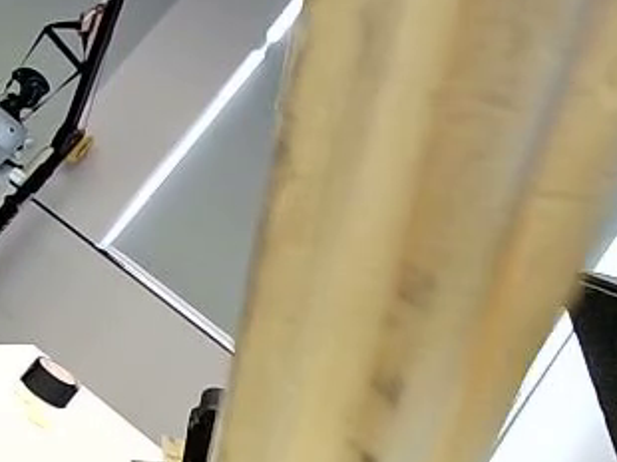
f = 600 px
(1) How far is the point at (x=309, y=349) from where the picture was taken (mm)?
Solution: approximately 69 millimetres
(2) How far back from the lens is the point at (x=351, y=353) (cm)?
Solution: approximately 6.8 centimetres
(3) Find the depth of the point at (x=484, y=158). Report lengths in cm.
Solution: approximately 6.1 centimetres
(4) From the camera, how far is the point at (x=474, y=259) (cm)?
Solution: approximately 6.5 centimetres
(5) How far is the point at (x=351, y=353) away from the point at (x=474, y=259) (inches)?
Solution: approximately 0.7 inches
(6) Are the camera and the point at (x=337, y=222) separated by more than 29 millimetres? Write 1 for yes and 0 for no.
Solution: 1
